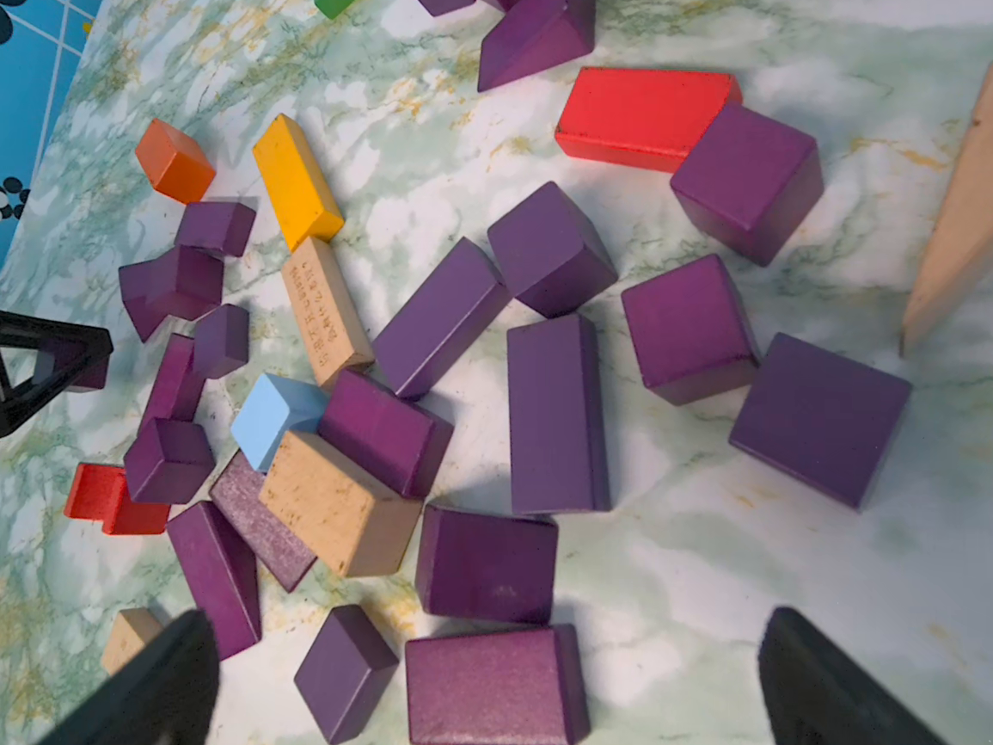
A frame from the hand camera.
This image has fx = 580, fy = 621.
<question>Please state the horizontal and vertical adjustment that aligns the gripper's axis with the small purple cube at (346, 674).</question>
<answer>Go 1.8 in left and 4.3 in down.</answer>
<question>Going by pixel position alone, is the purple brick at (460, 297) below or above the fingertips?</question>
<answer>In the image, the purple brick at (460, 297) is above the fingertips.</answer>
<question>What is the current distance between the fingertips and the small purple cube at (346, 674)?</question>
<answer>About 5.3 in straight-line.</answer>
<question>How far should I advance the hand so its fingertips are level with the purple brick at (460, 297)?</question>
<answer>5.5 in ahead.</answer>
